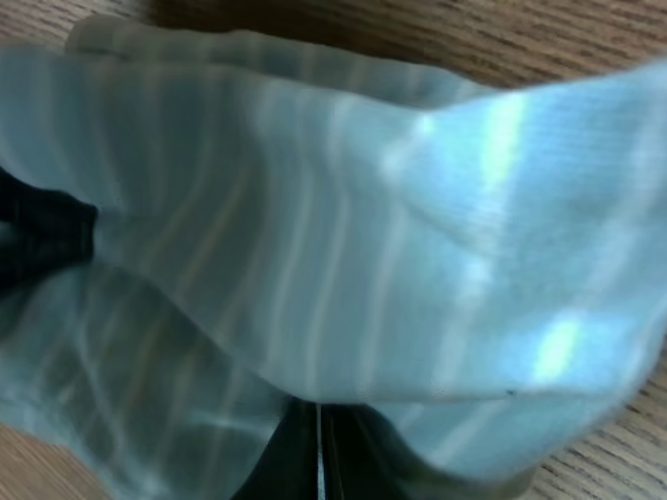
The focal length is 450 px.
Depth estimate for pixel (605,454), please. Answer in millimeters.
Estimated at 81 mm.

Work out which of pixel (653,206) and pixel (274,303) is closer to the camera.
Going with pixel (653,206).

Does pixel (356,470) or pixel (271,71) sit farther from the camera?
Pixel (271,71) lies farther out.

Depth of pixel (445,404) from the viewer? Answer in millimeters.
Pixel (445,404) sits about 85 mm away.

How distant is pixel (445,404) from pixel (434,306)? Answer in millimeters.
It comes to 19 mm.

Taking depth into account, what's the distance between pixel (271,71) and pixel (653,206)? Answer in millimeters.
71 mm or so.

need distance pixel (356,470) to pixel (605,454)
Answer in millimeters.
About 51 mm.

Distance of pixel (434,306) from the lens? Answer in millimeters.
Maybe 82 mm.

